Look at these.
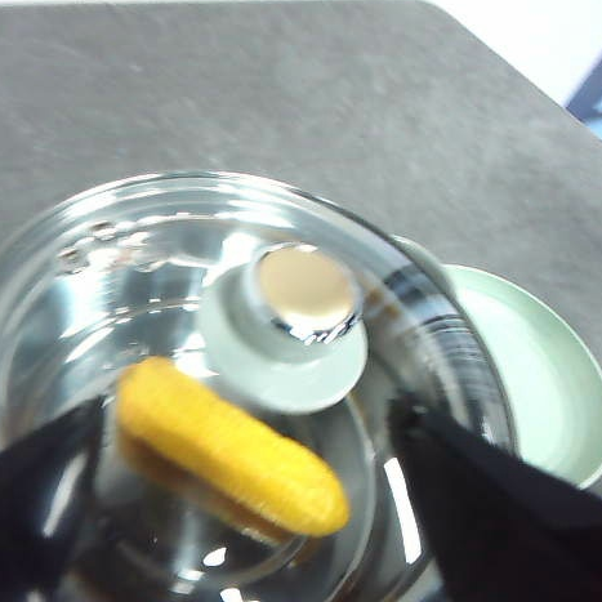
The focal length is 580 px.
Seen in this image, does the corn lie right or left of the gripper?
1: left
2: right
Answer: 1: left
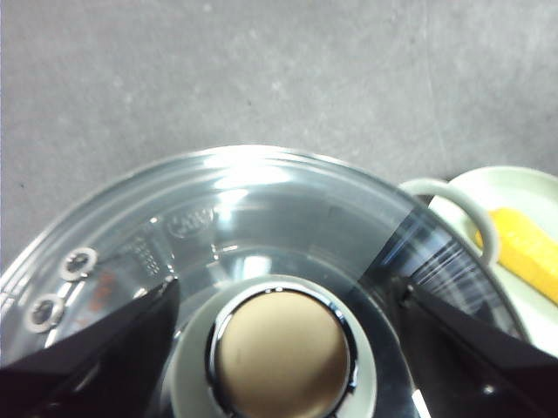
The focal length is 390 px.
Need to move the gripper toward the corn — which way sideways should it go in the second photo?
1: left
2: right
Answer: 2: right
